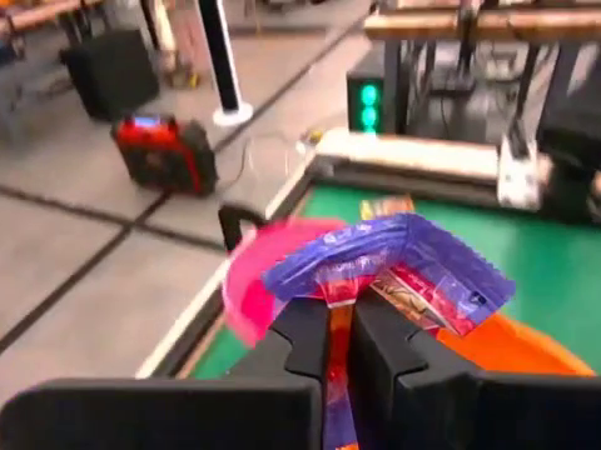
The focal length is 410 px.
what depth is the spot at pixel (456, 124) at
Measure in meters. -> 2.34 m
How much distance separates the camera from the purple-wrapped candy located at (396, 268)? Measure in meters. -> 0.10 m
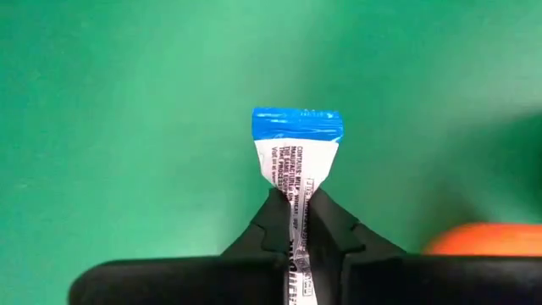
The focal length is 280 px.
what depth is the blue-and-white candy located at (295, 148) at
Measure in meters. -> 0.09 m
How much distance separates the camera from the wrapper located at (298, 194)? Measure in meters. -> 0.09 m
